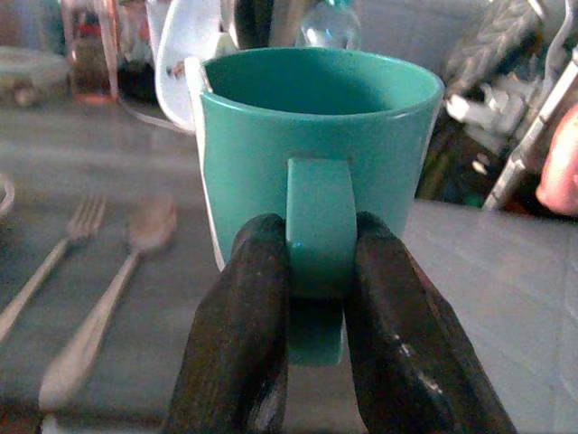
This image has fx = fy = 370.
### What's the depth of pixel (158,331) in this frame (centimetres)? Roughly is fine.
23 cm.

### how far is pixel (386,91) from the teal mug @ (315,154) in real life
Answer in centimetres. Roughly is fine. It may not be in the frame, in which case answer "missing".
8 cm.

